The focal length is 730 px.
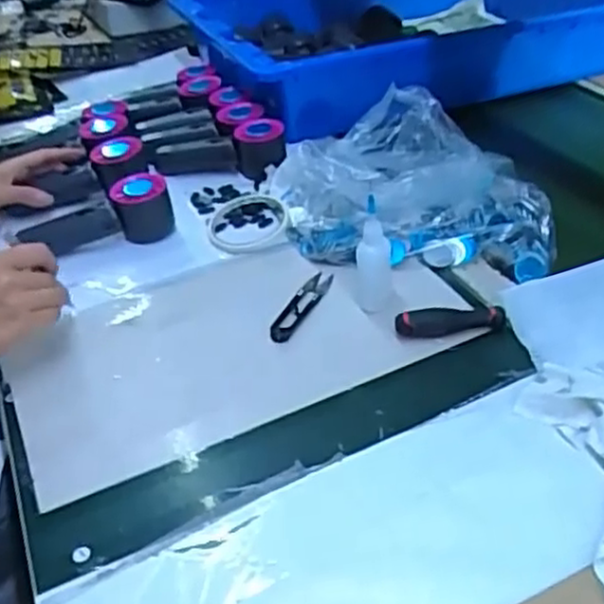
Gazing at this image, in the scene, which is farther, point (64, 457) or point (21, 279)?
point (21, 279)

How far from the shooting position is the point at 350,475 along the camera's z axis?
505 millimetres

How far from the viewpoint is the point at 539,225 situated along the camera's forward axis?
0.709 m

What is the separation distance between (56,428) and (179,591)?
7.11 inches

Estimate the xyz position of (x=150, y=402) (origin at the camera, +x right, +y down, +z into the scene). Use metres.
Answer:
(-0.118, 0.078, 0.576)

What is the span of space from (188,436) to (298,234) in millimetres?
267

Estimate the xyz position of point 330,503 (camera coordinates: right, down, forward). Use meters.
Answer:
(0.019, 0.133, 0.487)

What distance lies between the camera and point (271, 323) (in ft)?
2.093

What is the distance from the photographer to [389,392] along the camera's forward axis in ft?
1.851

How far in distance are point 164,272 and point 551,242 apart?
38.0 cm

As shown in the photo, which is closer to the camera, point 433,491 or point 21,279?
point 433,491

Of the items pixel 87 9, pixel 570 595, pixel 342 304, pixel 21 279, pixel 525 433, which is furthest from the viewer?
pixel 87 9

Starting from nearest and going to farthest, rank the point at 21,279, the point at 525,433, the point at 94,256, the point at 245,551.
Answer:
the point at 245,551 < the point at 525,433 < the point at 21,279 < the point at 94,256

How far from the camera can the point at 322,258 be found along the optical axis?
706 mm

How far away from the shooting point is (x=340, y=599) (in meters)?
0.435

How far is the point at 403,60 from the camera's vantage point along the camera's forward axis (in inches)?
37.22

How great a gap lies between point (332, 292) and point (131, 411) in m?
0.213

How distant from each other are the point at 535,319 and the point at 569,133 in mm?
424

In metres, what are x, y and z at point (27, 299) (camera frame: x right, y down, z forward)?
(-0.217, -0.002, 0.587)

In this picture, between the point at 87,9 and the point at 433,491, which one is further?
the point at 87,9

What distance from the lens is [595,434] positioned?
0.507 meters

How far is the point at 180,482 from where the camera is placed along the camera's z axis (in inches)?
20.06

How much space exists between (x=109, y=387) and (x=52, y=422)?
51 mm
